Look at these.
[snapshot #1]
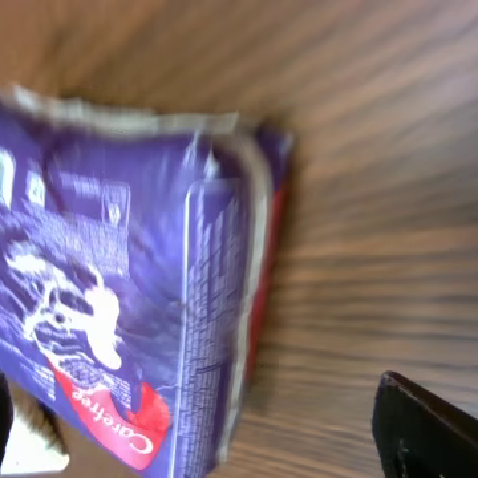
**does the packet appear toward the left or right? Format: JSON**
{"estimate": "left"}

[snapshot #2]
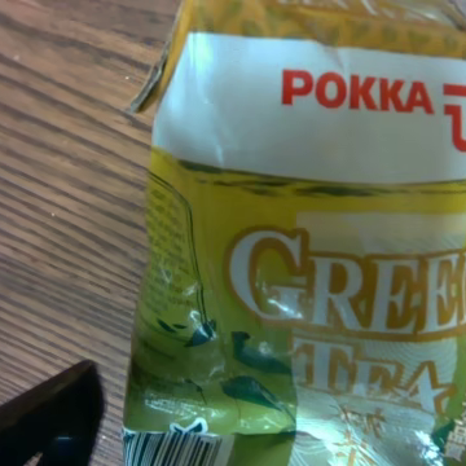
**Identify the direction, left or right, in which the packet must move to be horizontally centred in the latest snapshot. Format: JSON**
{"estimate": "left"}

